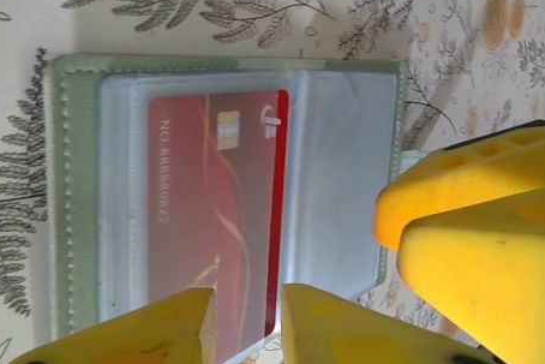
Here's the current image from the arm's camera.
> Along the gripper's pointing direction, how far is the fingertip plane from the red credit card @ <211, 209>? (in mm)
approx. 42 mm
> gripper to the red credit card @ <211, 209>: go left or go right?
left
